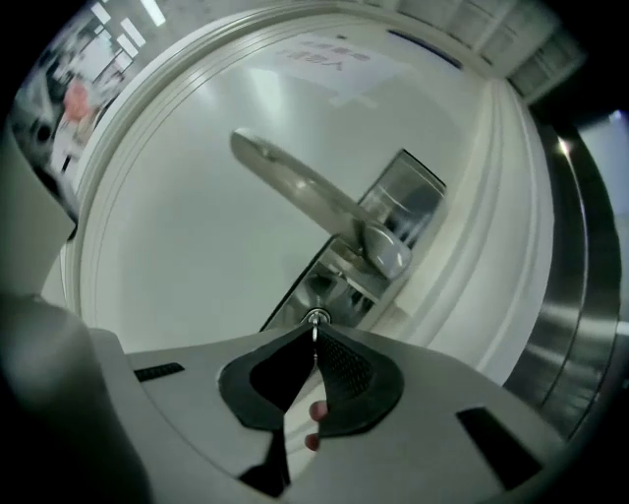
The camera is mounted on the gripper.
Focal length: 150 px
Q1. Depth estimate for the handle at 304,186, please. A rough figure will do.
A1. 72 mm

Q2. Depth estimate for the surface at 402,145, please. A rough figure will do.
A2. 139 mm

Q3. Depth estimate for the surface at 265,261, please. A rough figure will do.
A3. 139 mm

